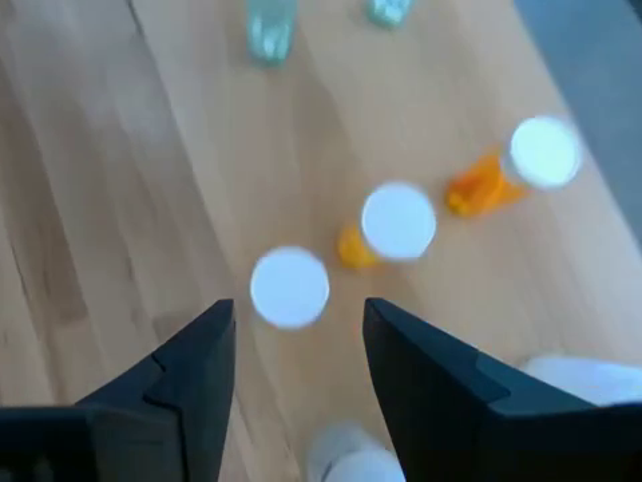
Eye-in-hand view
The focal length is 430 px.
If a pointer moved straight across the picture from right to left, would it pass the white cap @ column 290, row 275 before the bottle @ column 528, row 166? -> no
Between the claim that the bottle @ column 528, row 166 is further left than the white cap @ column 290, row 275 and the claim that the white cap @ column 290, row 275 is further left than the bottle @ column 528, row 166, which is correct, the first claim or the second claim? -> the second claim
